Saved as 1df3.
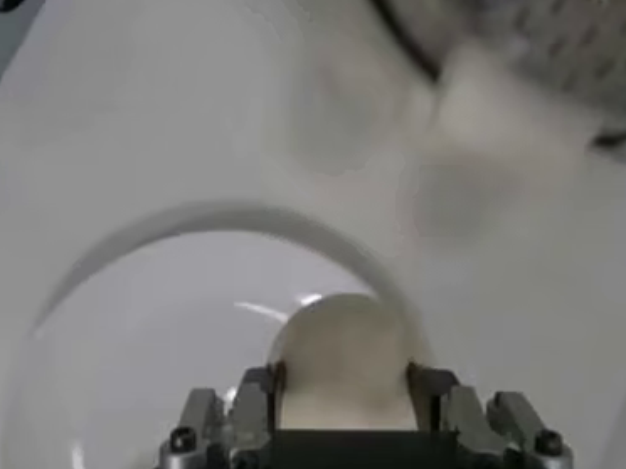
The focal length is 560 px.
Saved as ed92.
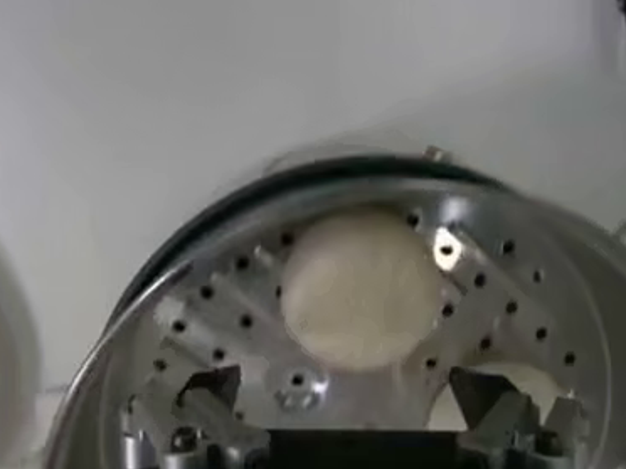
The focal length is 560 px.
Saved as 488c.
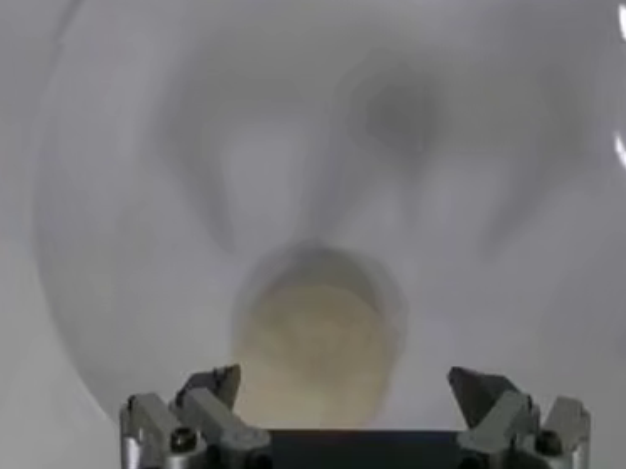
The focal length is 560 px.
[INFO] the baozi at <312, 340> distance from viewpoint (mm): 293
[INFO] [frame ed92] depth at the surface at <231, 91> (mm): 376
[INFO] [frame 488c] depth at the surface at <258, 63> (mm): 278
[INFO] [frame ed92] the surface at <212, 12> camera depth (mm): 363
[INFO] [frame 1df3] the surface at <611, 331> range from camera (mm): 406
